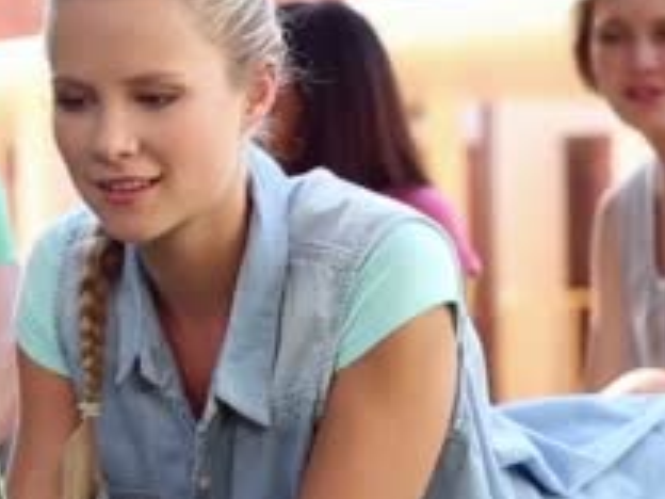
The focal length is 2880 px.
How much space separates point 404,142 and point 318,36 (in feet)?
0.93

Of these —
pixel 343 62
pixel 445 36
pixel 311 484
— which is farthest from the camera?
pixel 445 36

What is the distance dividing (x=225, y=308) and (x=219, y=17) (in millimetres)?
426

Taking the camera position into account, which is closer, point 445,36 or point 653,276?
point 653,276

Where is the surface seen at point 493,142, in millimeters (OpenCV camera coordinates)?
(977, -650, 17598)

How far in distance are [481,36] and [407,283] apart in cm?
1063

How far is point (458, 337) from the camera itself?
3749mm

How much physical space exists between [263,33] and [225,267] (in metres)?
0.32

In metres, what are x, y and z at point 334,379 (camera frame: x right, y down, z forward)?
(0.00, 0.17, 3.68)

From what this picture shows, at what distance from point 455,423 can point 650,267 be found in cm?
261

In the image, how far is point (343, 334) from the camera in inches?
144

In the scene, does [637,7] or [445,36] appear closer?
[637,7]

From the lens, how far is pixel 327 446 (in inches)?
140

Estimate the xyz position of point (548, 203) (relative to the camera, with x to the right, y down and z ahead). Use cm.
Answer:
(136, -29, 1832)

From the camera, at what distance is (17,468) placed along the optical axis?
12.8ft

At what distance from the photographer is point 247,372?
148 inches

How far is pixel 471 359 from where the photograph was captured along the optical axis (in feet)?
12.5

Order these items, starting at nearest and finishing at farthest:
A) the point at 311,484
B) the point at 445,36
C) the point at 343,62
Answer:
the point at 311,484, the point at 343,62, the point at 445,36

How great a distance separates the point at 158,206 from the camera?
3613 mm

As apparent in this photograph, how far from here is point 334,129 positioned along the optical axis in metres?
5.92

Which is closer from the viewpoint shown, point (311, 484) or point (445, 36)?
point (311, 484)

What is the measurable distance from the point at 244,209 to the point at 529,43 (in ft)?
34.7

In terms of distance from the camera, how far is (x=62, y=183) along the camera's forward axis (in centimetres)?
1708
